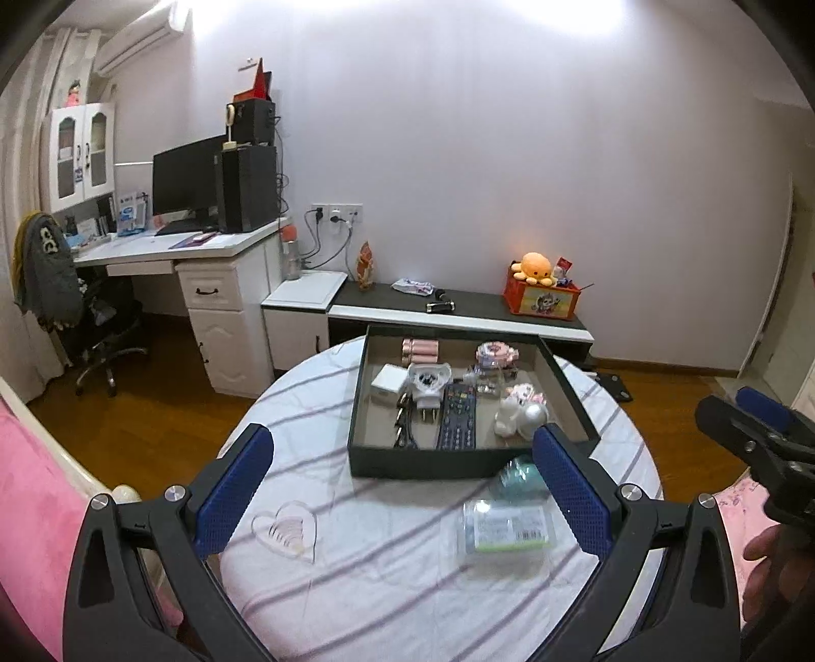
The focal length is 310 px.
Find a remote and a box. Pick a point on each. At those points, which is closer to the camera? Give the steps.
Remote: at (457, 431), depth: about 35.1 cm
Box: at (372, 453), depth: about 28.5 cm
Comparison: 28.5 < 35.1
Closer: box
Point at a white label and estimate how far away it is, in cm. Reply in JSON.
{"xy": [516, 527], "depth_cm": 23.3}
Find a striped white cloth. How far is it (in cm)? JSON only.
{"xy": [380, 587], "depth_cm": 20.4}
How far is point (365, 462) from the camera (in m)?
0.293
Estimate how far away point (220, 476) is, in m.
0.072
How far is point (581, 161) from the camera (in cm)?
117.2
